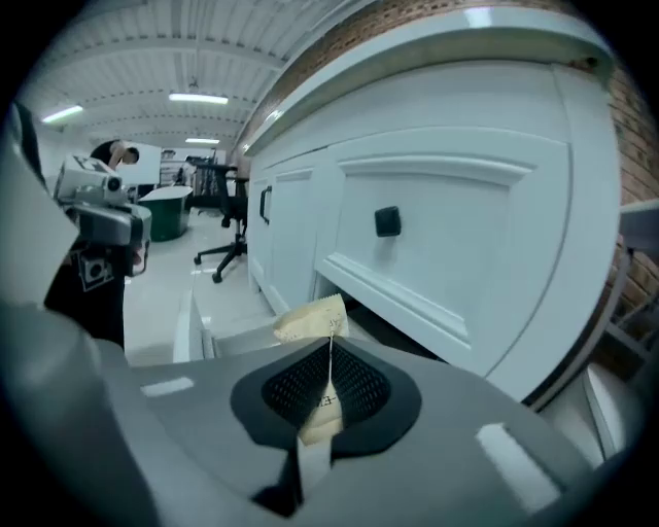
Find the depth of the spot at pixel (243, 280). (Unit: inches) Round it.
39 inches.

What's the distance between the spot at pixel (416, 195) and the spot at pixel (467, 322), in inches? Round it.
5 inches.

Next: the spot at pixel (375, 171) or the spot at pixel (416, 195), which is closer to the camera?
The spot at pixel (416, 195).

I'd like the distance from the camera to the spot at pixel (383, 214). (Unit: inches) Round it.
6 inches.

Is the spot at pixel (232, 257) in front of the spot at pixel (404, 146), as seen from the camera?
No.

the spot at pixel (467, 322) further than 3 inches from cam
Yes.

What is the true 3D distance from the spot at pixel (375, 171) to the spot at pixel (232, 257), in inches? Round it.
47 inches.

